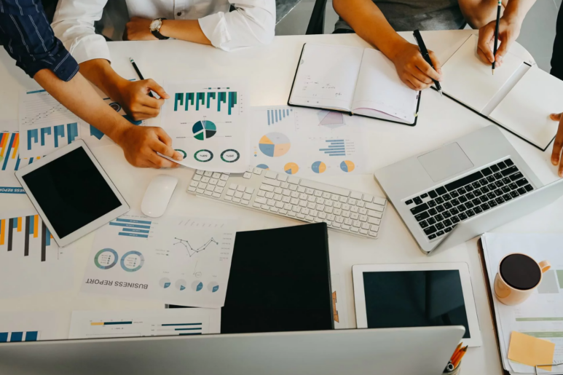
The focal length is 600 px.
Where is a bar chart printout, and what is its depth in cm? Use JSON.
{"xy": [144, 322], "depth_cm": 117.8}
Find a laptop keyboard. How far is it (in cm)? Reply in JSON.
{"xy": [467, 196], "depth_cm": 129.0}
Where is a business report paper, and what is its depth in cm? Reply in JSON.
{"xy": [163, 259], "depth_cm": 124.3}
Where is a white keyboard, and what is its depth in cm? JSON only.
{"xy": [294, 198], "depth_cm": 131.3}
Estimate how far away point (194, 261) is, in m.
1.235
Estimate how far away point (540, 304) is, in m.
1.175
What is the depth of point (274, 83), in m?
1.512
